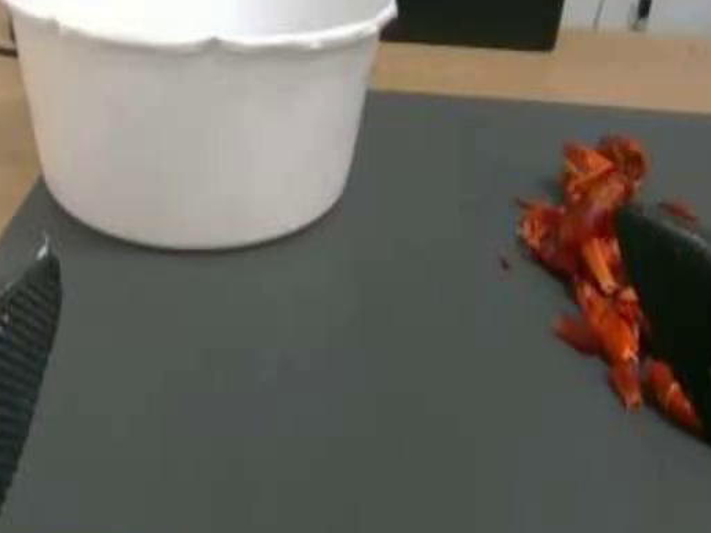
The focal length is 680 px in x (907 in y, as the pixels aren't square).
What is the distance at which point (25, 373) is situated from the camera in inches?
3.69

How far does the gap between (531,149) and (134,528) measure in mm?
366

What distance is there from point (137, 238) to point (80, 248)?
0.031m

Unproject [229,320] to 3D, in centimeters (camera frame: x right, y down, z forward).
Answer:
(-5.9, 1.9, 31.5)

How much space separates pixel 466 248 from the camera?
381 mm

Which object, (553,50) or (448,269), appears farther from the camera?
(553,50)

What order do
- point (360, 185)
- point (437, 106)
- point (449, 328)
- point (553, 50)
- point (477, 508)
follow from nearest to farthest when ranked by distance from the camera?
point (477, 508) < point (449, 328) < point (360, 185) < point (437, 106) < point (553, 50)

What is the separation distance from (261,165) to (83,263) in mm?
101

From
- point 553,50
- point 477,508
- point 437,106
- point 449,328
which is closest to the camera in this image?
point 477,508

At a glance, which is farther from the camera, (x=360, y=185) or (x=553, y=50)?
(x=553, y=50)

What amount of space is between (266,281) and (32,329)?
9.72 inches

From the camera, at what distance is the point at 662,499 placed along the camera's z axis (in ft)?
0.857

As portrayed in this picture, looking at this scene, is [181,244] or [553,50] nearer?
[181,244]

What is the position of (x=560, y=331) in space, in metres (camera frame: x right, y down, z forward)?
(0.094, 0.022, 0.331)

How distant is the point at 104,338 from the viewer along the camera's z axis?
0.971ft

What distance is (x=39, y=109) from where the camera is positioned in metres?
0.351

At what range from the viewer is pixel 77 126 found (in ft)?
1.102

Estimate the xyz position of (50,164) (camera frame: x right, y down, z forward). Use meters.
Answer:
(-0.176, -0.043, 0.370)

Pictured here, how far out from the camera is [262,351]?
0.299 m

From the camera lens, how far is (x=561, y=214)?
389mm

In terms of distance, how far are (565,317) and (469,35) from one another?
1.410 ft

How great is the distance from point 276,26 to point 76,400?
0.948ft

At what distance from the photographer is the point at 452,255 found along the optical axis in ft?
1.229
